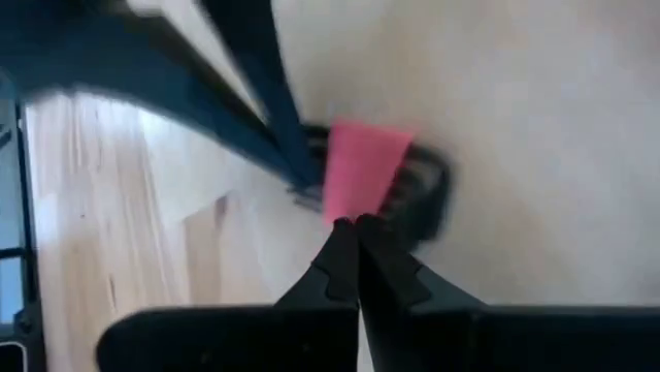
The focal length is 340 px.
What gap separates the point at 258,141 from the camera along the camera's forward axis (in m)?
0.103

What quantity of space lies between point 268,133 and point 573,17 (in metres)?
0.091

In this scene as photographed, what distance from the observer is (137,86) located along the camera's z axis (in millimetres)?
81

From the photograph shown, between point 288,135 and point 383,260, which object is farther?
point 288,135

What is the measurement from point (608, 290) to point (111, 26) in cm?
12.8

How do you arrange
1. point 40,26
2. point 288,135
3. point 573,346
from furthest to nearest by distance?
point 288,135 → point 40,26 → point 573,346

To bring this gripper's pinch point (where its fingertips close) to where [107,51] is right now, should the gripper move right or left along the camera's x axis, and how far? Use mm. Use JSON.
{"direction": "left", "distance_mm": 60}

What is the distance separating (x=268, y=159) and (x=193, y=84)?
0.110 ft

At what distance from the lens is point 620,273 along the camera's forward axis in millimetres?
78

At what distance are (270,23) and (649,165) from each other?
98mm

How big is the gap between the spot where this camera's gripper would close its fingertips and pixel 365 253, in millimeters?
22

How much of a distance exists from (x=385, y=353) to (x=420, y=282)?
2.1 centimetres

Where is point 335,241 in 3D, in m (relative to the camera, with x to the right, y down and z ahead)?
(0.002, 0.015, 0.090)

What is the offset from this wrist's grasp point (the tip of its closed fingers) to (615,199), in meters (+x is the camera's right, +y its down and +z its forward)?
(0.059, -0.015, -0.029)

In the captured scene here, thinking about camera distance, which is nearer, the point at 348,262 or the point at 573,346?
the point at 573,346

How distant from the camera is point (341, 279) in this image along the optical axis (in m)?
0.069

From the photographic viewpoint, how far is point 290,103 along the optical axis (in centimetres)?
9.8

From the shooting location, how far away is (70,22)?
6.8 centimetres

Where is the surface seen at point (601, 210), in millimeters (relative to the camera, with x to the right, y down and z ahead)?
(67, 6, 81)

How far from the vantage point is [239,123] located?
0.097m

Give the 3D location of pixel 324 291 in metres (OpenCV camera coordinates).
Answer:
(-0.001, 0.020, 0.063)

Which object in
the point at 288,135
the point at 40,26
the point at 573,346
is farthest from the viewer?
the point at 288,135

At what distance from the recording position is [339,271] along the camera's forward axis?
7.3 centimetres

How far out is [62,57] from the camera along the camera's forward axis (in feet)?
0.239

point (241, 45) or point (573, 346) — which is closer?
point (573, 346)

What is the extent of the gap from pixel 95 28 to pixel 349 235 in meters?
0.077
